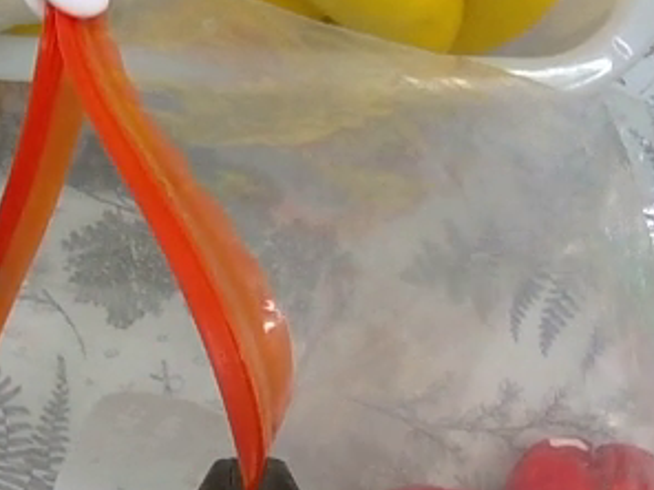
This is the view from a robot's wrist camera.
camera depth of the spot at pixel (109, 208)	363 mm
straight-line distance the spot at pixel (436, 446) to the spot at pixel (427, 190)	103 mm
the spot at pixel (352, 469) depth value	338 mm
est. distance the spot at pixel (71, 365) to the spot at pixel (398, 411)	135 mm
estimated depth of the spot at pixel (436, 446)	342 mm
